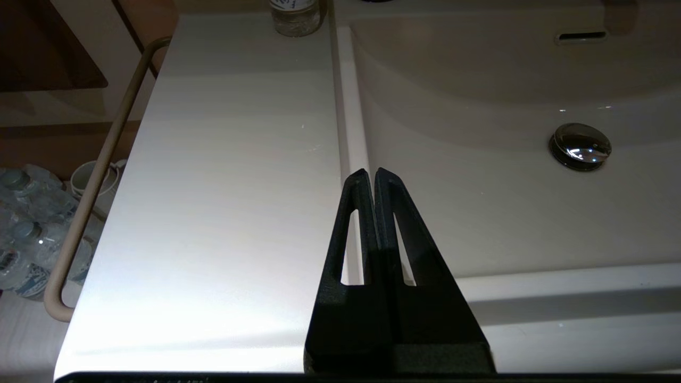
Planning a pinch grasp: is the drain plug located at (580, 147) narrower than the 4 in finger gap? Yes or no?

Yes.

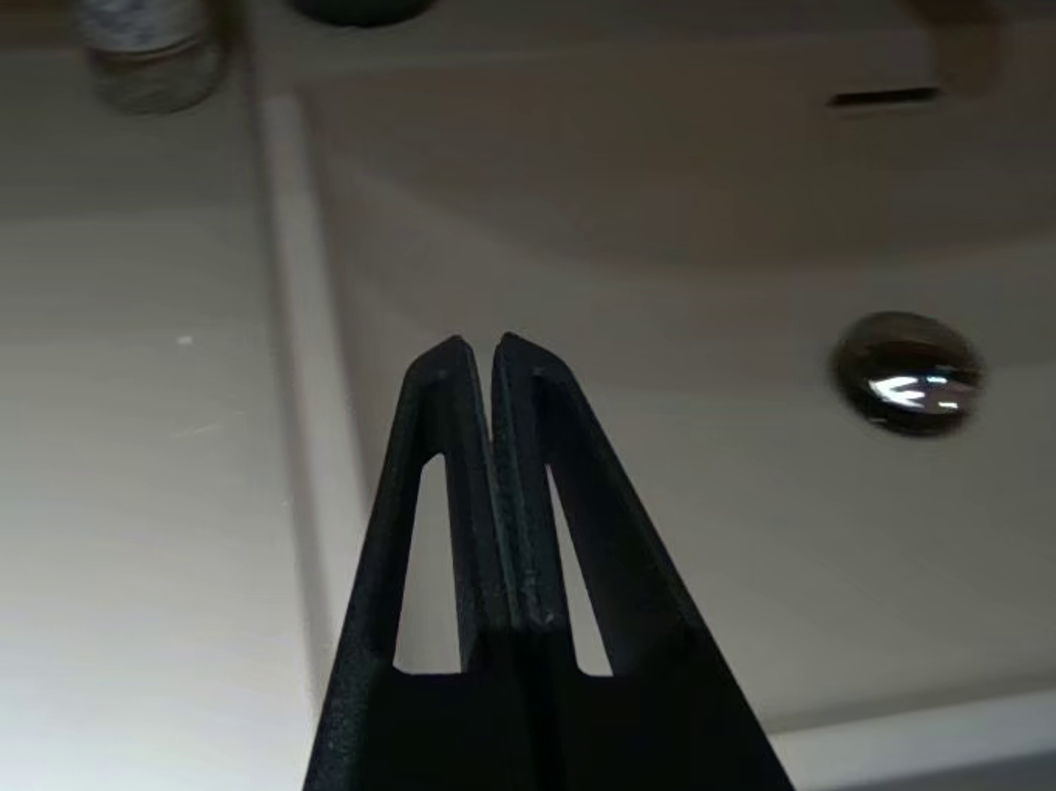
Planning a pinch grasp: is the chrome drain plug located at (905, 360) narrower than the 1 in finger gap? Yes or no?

No.

